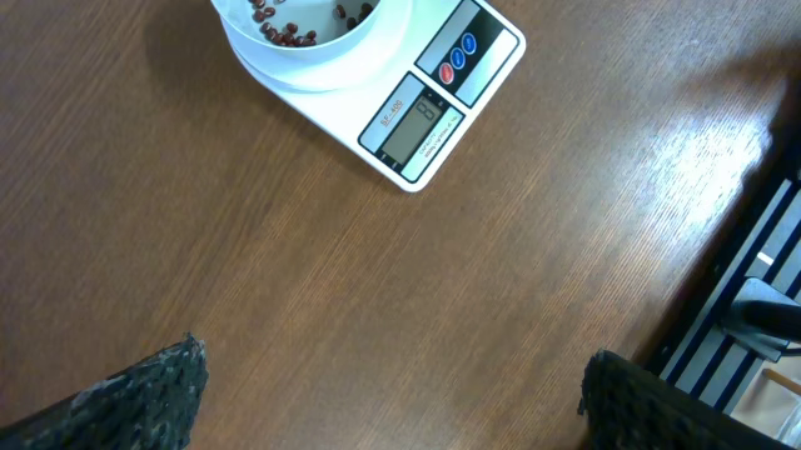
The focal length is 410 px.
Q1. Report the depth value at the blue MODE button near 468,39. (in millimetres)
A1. About 310 millimetres from the camera.

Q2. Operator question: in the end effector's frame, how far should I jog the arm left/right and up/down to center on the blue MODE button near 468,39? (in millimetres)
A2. To center the blue MODE button near 468,39 on the tool axis, the gripper moves 52 millimetres right and 64 millimetres up.

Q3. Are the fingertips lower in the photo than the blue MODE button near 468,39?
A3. Yes.

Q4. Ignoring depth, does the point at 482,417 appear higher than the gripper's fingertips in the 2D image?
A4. No.

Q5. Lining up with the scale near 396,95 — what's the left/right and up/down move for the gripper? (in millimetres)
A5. Go 4 millimetres left and 25 millimetres up.

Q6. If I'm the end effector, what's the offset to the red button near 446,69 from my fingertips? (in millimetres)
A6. Move 34 millimetres right, 43 millimetres up and 260 millimetres forward.

